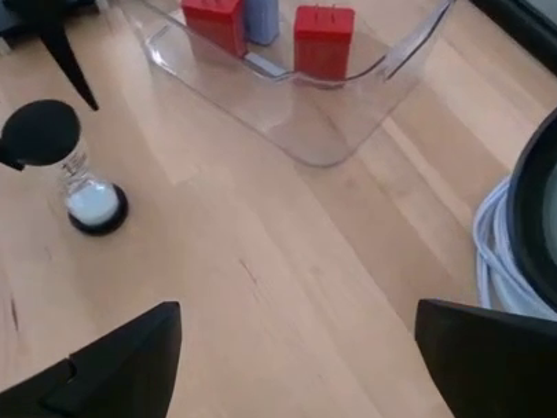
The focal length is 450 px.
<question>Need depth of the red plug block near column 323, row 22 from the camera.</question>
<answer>Looks like 0.342 m.</answer>
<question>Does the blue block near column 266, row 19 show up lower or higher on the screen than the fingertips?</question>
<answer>In the photo, the blue block near column 266, row 19 appears higher than the fingertips.</answer>
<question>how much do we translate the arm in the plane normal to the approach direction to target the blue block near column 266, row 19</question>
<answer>0.009 m left and 0.106 m up.</answer>
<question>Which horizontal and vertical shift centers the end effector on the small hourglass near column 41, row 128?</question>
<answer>Slide 0.144 m left and 0.029 m up.</answer>
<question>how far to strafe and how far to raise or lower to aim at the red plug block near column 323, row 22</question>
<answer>0.035 m right and 0.098 m up to line up with the red plug block near column 323, row 22.</answer>
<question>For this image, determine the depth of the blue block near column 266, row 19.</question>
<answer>Depth: 0.390 m.</answer>
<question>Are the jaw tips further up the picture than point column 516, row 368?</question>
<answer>Yes.</answer>
